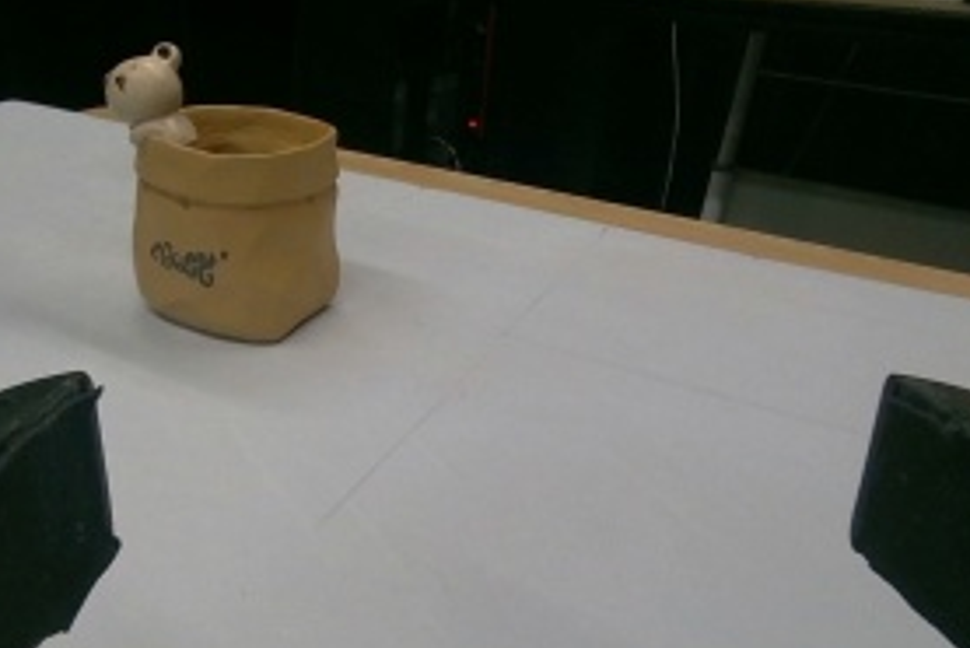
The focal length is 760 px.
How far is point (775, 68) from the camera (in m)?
1.50
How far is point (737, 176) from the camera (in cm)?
160.7
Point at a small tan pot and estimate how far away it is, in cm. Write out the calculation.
Pixel: (239, 222)
Endpoints: (134, 224), (334, 224)
Apparent size = 334 - 134 = 200 px
Physical size ~ 7.8 cm
Distance = focal length * physical size / apparent size = 760 * 7.8 / 200 = 29.6 cm
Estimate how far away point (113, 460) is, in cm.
24.0
